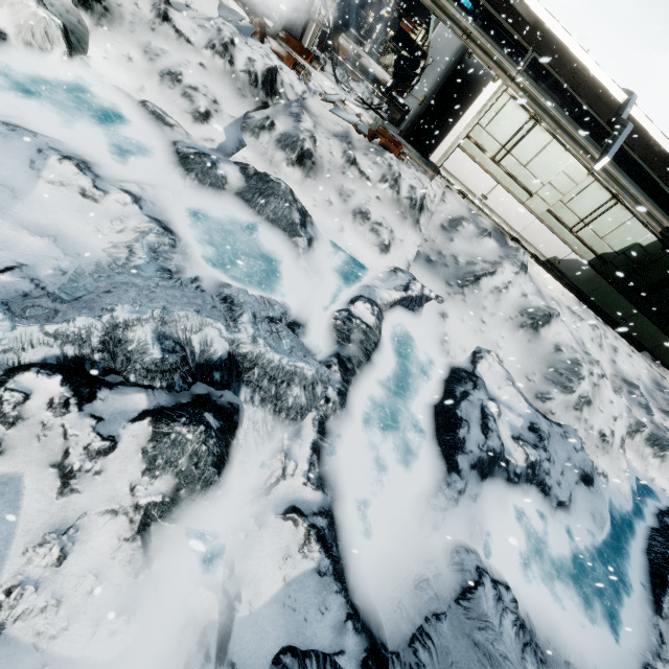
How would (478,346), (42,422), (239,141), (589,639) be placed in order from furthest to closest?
(478,346)
(239,141)
(589,639)
(42,422)

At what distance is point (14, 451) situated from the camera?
2873mm

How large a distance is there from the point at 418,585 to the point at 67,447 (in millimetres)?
4412

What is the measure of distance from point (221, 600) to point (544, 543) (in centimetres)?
605

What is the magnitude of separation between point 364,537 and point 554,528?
4512 mm

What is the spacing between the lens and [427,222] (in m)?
9.98

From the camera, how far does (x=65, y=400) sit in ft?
10.2

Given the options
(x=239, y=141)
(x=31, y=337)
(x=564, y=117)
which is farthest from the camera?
(x=564, y=117)

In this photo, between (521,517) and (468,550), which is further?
(521,517)

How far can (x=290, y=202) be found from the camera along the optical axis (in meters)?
6.85

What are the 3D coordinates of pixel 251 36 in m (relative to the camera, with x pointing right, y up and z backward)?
(-2.29, 8.22, -9.22)

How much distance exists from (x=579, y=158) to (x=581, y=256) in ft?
10.9

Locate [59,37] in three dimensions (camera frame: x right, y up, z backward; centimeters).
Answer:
(-490, 529, -595)

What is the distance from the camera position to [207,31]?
296 inches

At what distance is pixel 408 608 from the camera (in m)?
4.17

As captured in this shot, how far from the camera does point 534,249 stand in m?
12.0

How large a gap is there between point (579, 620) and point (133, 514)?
7436 mm

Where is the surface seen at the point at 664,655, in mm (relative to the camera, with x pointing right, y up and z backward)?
(5973, -5822, -6059)

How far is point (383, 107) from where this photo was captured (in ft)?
33.7

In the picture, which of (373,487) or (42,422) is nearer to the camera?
(42,422)

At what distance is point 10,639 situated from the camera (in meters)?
2.49

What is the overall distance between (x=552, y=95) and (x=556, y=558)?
19573 millimetres

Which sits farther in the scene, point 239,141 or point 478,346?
point 478,346
